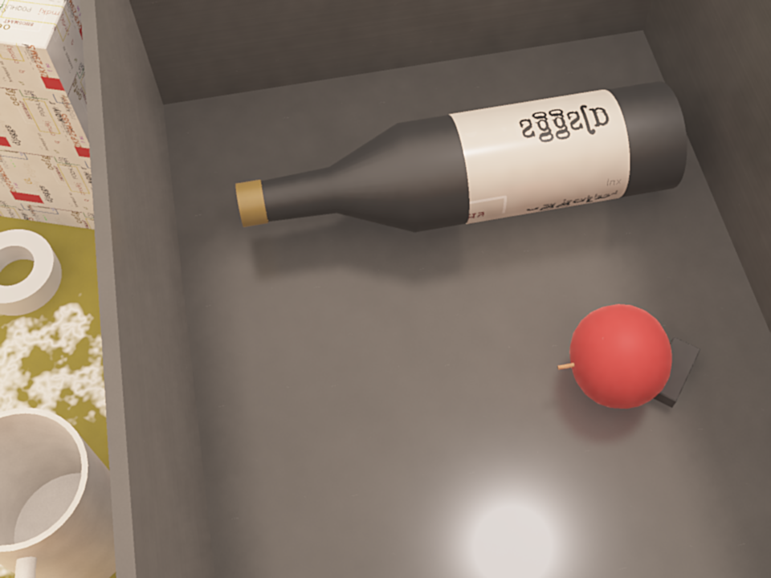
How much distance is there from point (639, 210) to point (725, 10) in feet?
0.483

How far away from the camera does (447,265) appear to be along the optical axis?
0.684m

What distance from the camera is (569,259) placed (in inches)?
26.98

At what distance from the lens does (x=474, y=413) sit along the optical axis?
63.2 cm

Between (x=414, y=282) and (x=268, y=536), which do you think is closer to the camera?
(x=268, y=536)

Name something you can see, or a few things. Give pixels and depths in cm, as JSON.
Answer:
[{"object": "block", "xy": [679, 371], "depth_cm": 63.1}]

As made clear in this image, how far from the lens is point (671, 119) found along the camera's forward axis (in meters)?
0.650

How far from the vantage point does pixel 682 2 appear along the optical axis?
70.4cm

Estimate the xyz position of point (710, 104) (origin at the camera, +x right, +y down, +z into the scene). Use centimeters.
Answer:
(22.9, -13.0, 68.8)

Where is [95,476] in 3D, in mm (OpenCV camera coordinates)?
(-154, 100, 519)

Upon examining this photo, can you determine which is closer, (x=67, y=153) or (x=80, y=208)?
(x=67, y=153)

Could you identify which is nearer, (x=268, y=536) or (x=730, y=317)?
(x=268, y=536)

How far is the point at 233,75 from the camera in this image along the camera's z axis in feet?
2.425

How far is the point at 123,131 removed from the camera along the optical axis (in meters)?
0.531

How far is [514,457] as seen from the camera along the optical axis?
0.618m

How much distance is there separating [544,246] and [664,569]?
0.231 m

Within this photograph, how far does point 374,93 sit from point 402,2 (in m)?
0.078

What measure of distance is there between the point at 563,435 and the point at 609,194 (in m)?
0.170
